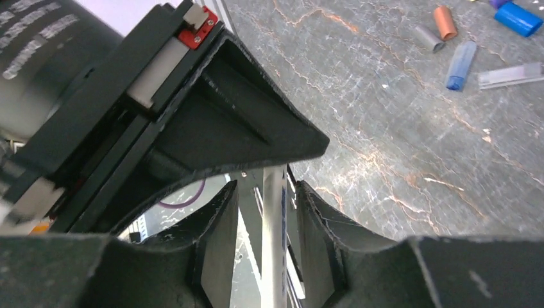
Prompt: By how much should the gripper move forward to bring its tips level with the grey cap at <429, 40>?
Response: 6.9 inches

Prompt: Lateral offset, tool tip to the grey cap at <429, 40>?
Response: right: 6.2 inches

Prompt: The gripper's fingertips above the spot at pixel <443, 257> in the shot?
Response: yes

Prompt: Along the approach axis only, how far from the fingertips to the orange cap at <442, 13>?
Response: 7.6 inches

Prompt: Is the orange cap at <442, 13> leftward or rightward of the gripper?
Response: right

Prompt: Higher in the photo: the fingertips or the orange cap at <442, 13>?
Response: the orange cap at <442, 13>

